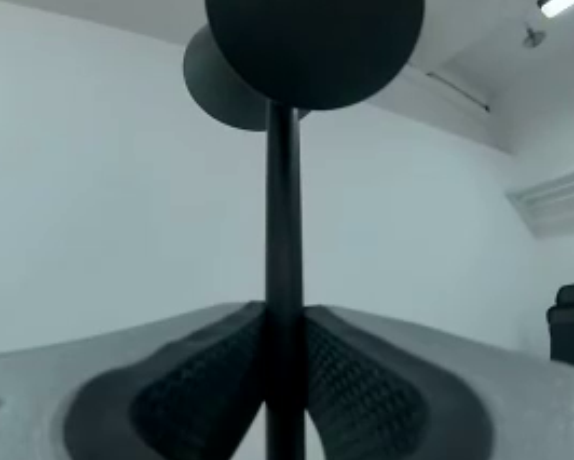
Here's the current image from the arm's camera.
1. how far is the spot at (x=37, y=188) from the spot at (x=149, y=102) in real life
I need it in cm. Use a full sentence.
The segment joining the spot at (x=149, y=102) and the spot at (x=37, y=188) has a length of 62.8 cm.
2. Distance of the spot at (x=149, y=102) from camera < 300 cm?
yes
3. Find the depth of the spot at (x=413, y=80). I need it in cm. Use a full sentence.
Looking through the camera, the spot at (x=413, y=80) is about 262.7 cm away.
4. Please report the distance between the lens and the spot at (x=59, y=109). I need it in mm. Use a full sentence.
The spot at (x=59, y=109) is at a depth of 1163 mm.
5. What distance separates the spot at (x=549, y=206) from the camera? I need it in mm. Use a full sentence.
The distance between the lens and the spot at (x=549, y=206) is 2774 mm.
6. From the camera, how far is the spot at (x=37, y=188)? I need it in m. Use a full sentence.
The z-distance from the camera to the spot at (x=37, y=188) is 1.094 m.
